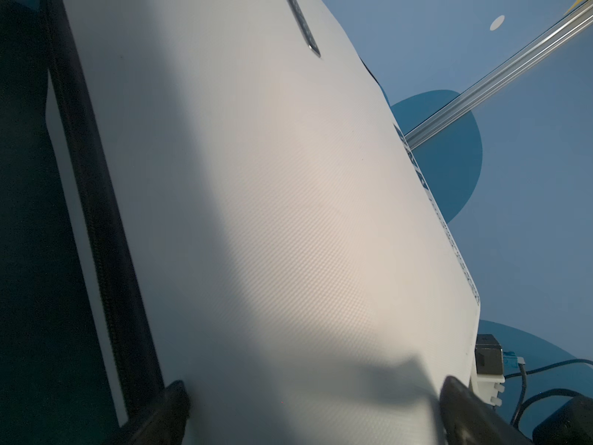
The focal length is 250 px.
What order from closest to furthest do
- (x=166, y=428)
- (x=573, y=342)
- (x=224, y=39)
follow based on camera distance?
1. (x=166, y=428)
2. (x=224, y=39)
3. (x=573, y=342)

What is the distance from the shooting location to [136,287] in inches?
4.21

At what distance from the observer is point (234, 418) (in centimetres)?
8.0

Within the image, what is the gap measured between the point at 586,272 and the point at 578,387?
0.238 m

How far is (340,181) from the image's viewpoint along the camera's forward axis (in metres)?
0.108

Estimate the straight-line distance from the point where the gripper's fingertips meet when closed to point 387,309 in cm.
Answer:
3.8

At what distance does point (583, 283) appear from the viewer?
0.489 meters

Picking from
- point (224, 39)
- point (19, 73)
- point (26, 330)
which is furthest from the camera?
point (19, 73)

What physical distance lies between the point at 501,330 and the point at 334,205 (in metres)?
0.750

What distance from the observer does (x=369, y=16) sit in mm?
408

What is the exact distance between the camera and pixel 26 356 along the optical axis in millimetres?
172

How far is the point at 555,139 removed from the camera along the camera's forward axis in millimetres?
540

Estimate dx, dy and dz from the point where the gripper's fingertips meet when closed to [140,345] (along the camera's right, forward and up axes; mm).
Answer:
(-69, 13, 9)

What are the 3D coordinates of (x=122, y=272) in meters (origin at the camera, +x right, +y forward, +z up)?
(-0.074, 0.112, -0.020)

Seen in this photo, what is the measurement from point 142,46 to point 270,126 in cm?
6.1

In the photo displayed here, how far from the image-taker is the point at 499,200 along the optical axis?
23.70 inches

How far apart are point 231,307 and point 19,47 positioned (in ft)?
1.095

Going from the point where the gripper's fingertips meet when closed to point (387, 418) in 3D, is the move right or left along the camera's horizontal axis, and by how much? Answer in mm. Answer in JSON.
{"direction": "right", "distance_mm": 24}

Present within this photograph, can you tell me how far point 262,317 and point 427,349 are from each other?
0.253 feet

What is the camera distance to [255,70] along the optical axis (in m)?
0.108

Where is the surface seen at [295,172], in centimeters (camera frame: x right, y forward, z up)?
(0.0, 9.4, 1.7)

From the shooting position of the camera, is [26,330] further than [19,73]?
No

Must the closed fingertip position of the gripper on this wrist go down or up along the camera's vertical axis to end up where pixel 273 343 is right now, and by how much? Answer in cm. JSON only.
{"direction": "up", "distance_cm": 1.9}

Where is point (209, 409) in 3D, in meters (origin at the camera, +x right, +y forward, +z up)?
(-0.029, 0.084, -0.060)

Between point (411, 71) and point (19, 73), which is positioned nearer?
point (19, 73)

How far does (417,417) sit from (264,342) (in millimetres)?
61

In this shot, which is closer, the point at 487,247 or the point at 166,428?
the point at 166,428
